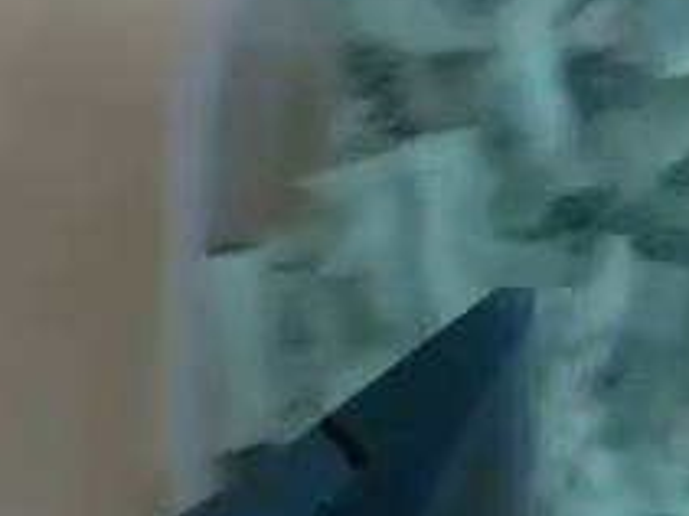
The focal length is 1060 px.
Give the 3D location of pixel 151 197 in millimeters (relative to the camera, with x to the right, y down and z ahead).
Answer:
(-31, -11, 196)

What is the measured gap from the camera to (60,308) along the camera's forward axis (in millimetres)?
189

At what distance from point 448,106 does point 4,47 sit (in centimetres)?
8.8

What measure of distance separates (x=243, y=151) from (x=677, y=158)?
0.268ft

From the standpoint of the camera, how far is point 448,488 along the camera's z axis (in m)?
0.074

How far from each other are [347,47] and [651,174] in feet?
0.174

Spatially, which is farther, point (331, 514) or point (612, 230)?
point (612, 230)

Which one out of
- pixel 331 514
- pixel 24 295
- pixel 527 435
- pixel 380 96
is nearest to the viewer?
pixel 331 514

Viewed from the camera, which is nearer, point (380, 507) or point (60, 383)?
point (380, 507)

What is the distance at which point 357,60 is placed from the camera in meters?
0.172

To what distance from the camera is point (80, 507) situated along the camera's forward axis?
0.179 meters

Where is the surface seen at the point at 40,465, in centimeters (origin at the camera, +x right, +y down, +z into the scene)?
(-4.4, 3.1, 18.1)

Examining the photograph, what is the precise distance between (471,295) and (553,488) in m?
0.029

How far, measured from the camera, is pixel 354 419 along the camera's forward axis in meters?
0.080

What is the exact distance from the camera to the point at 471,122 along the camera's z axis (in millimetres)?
156

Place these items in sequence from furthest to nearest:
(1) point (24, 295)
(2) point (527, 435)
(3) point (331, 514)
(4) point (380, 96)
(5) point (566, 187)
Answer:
1. (1) point (24, 295)
2. (4) point (380, 96)
3. (5) point (566, 187)
4. (2) point (527, 435)
5. (3) point (331, 514)

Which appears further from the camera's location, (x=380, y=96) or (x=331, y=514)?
(x=380, y=96)

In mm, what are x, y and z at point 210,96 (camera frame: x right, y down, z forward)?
(-23, -30, 203)

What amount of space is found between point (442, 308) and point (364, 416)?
0.069m

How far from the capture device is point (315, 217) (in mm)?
154

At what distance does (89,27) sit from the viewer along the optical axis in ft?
0.680

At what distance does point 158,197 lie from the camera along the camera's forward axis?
0.643 ft
